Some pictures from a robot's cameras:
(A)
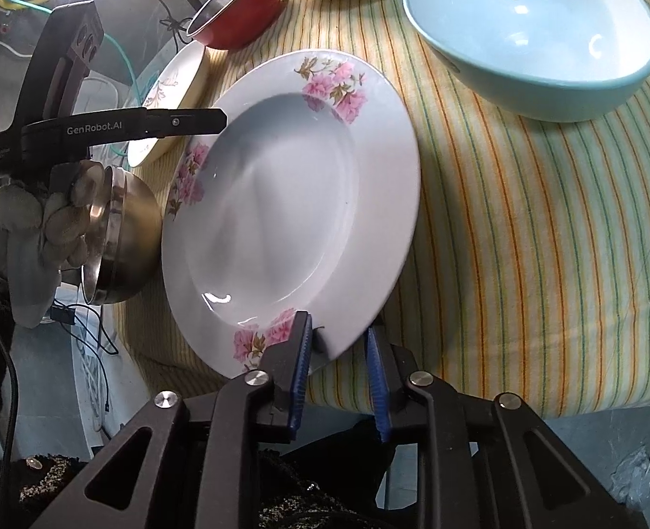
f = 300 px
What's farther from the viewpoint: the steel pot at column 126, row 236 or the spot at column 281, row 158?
The steel pot at column 126, row 236.
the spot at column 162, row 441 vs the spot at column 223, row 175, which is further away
The spot at column 223, row 175.
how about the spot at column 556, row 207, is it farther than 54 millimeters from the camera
Yes.
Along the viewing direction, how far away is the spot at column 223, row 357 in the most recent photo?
161 millimeters.
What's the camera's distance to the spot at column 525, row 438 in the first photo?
52 millimeters.
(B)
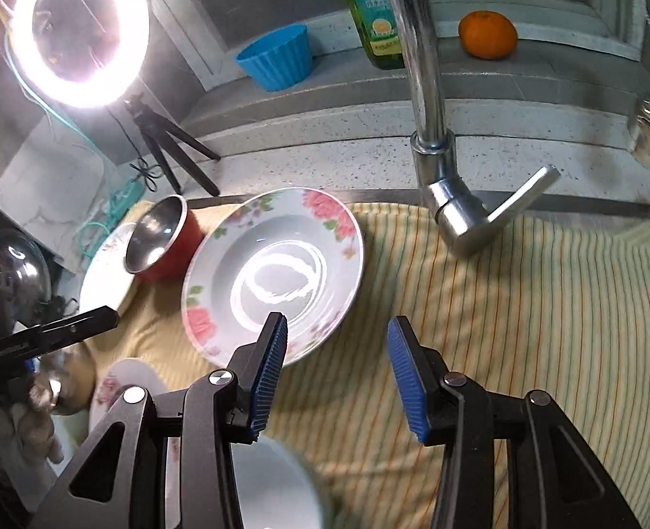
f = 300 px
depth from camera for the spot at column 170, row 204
329 millimeters.
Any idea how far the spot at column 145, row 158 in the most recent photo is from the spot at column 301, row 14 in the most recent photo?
466 millimeters.
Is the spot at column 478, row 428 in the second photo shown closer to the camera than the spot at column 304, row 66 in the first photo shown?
Yes.
